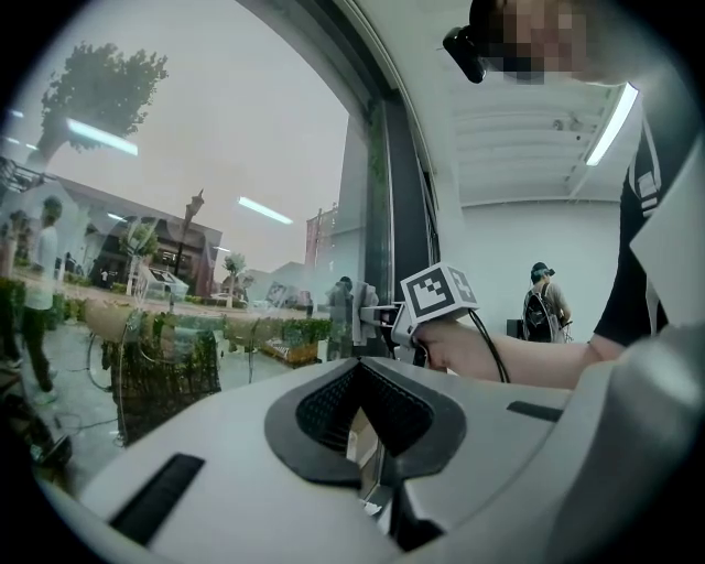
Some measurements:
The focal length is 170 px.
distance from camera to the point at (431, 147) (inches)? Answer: 46.6 inches
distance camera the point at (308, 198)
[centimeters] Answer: 49.5 centimeters
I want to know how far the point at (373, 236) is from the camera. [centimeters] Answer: 62.6 centimeters
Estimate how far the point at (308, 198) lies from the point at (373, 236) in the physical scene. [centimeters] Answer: 27.4 centimeters
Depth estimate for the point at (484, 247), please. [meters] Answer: 1.991 meters
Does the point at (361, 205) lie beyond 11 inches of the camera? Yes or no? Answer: Yes
